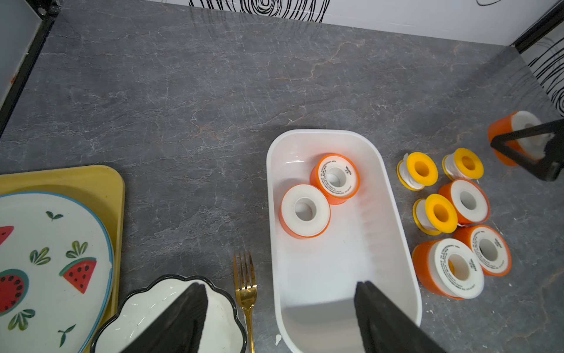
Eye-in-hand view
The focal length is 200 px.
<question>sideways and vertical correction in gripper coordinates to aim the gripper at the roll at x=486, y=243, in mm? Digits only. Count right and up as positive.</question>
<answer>[326, -137]</answer>
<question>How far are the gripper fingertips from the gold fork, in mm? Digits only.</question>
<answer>180</answer>
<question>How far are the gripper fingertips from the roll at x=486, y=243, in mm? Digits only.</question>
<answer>393</answer>
